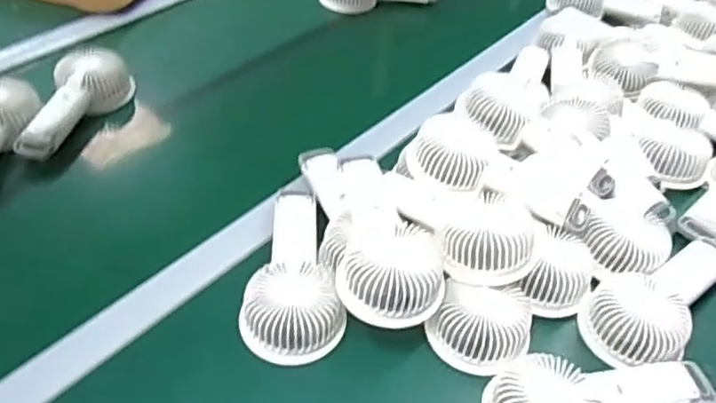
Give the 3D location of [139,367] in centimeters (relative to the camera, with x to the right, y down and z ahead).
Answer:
(-16.9, 12.9, 48.0)

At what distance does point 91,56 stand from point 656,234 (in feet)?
2.15

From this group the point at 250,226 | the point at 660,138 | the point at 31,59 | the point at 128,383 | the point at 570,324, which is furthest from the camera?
the point at 31,59

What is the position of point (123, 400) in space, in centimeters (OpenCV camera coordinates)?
(-17.5, 14.8, 46.0)

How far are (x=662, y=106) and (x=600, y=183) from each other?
18.5 cm

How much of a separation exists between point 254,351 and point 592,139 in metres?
0.42

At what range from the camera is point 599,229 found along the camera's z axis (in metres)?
0.58

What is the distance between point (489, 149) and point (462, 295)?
153mm

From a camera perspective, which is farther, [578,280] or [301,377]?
[578,280]

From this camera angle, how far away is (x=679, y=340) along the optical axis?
527 mm

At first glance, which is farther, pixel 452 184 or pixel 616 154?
pixel 616 154

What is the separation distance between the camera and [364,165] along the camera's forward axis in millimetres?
588

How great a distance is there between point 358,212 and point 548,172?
0.21 metres

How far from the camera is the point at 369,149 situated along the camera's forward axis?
2.382 feet

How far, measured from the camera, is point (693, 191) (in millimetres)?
696

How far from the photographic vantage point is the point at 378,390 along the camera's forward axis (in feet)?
1.62

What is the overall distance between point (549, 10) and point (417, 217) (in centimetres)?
55.5

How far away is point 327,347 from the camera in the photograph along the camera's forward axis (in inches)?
20.06

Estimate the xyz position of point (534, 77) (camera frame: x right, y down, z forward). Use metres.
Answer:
(0.226, -0.159, 0.794)

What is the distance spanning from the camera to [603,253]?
571 millimetres

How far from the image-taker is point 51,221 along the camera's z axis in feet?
2.03

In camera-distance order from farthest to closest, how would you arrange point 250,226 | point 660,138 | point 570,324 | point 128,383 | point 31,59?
point 31,59
point 660,138
point 250,226
point 570,324
point 128,383

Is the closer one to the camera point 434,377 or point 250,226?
point 434,377
